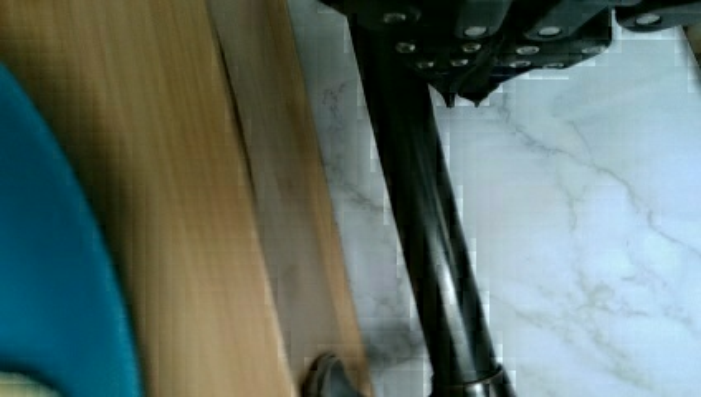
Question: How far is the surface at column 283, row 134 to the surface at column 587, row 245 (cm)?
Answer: 14

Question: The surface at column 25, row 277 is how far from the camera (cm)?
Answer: 13

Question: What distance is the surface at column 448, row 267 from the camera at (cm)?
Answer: 16

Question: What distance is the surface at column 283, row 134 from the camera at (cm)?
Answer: 18

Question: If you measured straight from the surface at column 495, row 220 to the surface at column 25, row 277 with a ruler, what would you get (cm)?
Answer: 18

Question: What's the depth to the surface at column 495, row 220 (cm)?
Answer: 23

